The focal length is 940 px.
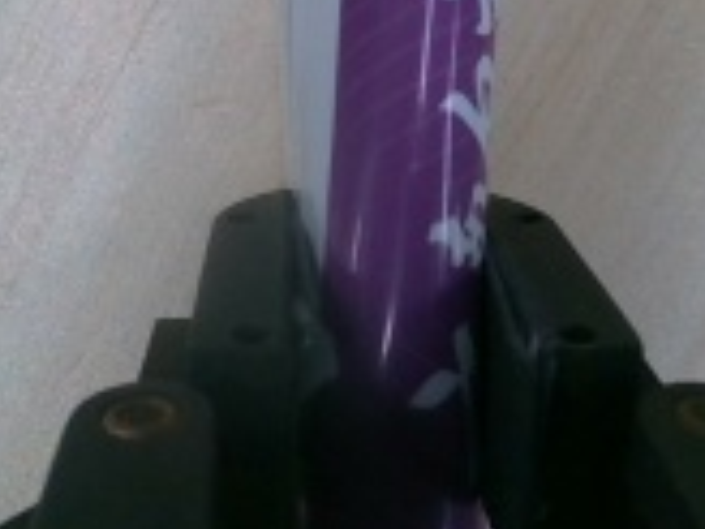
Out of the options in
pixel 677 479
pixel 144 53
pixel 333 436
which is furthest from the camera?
pixel 144 53

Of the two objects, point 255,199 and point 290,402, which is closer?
point 290,402

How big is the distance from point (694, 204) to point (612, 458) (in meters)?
0.063

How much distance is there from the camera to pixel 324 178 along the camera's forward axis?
8.7 centimetres

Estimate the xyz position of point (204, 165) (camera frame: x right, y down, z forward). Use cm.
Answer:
(-2.0, -1.3, 12.2)

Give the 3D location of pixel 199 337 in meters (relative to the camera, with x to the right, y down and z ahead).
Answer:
(-0.013, 0.006, 0.079)

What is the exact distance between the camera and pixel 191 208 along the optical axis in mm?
122

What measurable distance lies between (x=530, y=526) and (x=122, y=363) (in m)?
0.062

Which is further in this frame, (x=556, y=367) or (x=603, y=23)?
(x=603, y=23)

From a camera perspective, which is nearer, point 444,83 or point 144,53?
point 444,83

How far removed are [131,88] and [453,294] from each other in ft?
0.184

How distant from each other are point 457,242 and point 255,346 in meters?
0.021

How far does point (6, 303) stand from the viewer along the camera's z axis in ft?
0.390

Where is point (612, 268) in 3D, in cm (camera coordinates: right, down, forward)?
(3.5, 0.0, 13.1)

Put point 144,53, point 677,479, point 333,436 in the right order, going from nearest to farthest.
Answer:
1. point 677,479
2. point 333,436
3. point 144,53

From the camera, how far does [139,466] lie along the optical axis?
0.066 metres

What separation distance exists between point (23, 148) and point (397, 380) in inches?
2.42

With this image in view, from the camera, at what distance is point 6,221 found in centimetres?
11.8

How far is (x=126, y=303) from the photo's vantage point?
0.398 ft

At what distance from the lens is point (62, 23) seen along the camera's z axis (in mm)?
117

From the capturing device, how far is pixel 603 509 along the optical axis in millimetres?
81

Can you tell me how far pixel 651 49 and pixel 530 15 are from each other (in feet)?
0.058

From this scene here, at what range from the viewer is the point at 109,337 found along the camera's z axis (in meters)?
0.121
